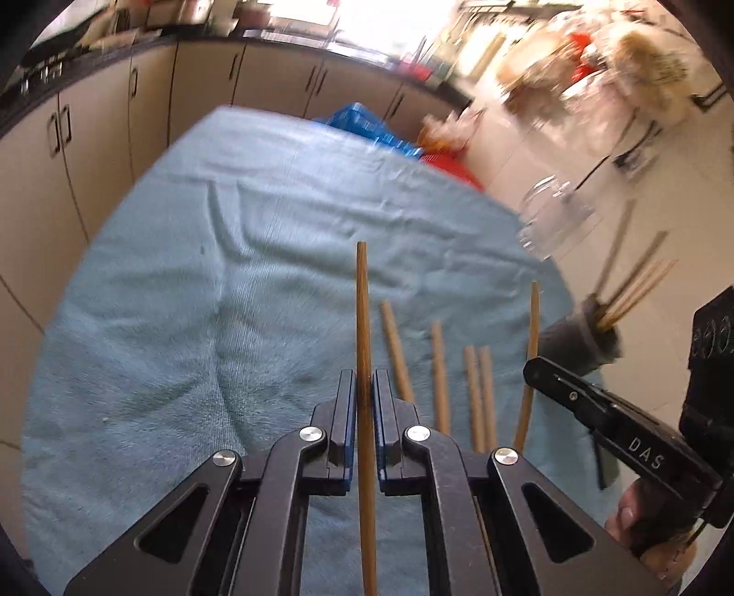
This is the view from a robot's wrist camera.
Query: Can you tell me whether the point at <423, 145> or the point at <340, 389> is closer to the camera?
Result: The point at <340, 389> is in front.
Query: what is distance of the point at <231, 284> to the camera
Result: Somewhere near 19.2 cm.
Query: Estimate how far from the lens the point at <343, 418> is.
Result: It's about 9.0 cm away.
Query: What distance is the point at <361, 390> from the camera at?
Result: Looks like 12.2 cm.
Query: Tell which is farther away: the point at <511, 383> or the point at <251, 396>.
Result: The point at <511, 383> is deeper.
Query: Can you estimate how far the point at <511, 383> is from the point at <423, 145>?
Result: Close to 108.4 cm.
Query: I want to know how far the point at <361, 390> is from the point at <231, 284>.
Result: My estimate is 13.0 cm.
